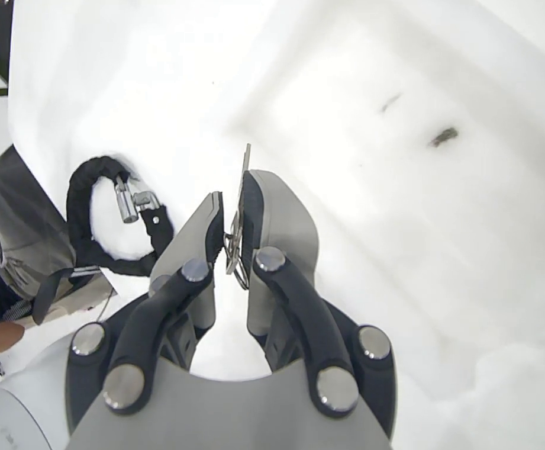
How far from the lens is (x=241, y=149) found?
0.818 ft

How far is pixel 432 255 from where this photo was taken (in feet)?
0.66

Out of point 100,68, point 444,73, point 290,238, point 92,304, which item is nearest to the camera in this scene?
point 290,238

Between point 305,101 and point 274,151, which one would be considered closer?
point 305,101

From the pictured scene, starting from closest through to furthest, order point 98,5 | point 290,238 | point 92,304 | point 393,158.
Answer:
point 290,238 → point 393,158 → point 98,5 → point 92,304

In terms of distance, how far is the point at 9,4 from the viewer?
0.62 metres

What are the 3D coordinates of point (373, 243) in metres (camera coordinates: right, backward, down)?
(0.074, -0.220, 0.013)

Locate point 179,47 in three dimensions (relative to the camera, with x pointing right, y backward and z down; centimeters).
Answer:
(-8.6, -23.4, -16.2)

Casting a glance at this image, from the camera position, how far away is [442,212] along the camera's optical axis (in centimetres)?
18.5

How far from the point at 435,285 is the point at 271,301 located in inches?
6.67

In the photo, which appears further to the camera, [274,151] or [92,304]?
[92,304]

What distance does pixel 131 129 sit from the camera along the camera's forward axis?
12.03 inches

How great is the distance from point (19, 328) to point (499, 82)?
122.8 cm

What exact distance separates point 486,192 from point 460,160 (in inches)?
0.93

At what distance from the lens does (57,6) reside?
285mm

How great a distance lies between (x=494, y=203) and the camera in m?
0.17

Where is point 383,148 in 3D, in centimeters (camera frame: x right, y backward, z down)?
(7.2, -18.5, -4.9)

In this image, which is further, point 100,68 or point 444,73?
point 100,68

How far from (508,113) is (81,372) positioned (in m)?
0.21

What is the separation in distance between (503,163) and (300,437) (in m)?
0.17

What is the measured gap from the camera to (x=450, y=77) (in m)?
0.15

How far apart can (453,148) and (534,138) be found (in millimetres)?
37

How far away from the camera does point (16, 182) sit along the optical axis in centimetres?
57.2
